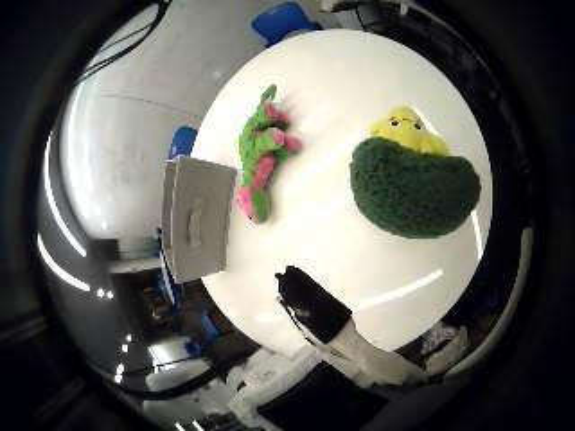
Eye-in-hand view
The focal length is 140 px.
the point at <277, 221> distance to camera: 27.6 cm
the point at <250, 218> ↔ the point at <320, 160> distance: 16.7 cm
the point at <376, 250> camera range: 16.8 cm
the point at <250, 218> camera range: 25.9 cm
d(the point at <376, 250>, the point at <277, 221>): 18.5 cm
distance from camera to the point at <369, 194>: 10.3 cm
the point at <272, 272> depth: 28.4 cm
